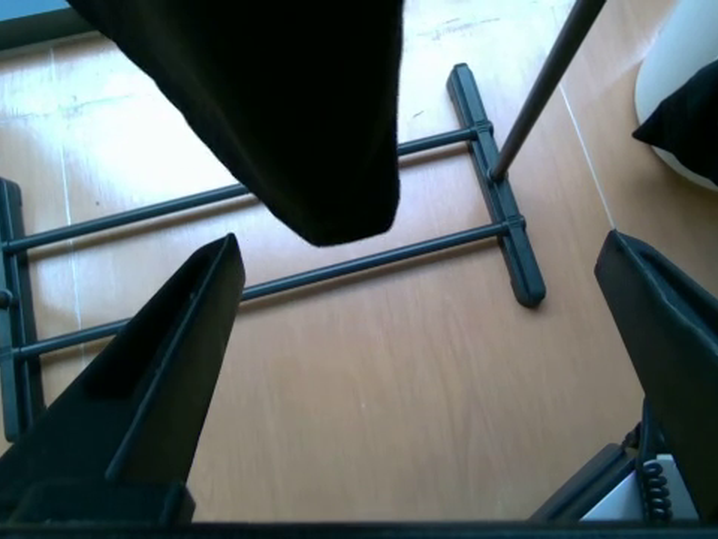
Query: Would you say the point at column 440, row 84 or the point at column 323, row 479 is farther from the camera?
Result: point at column 440, row 84
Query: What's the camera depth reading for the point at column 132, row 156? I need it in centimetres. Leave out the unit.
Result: 74.9
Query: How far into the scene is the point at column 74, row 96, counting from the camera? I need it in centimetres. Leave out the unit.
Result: 77.7
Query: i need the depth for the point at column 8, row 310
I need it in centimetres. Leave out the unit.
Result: 68.2
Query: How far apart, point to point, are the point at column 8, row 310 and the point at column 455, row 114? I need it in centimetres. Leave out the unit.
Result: 69.1
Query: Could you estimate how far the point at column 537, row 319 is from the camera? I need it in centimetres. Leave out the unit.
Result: 67.6
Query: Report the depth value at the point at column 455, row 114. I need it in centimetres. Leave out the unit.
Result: 75.3
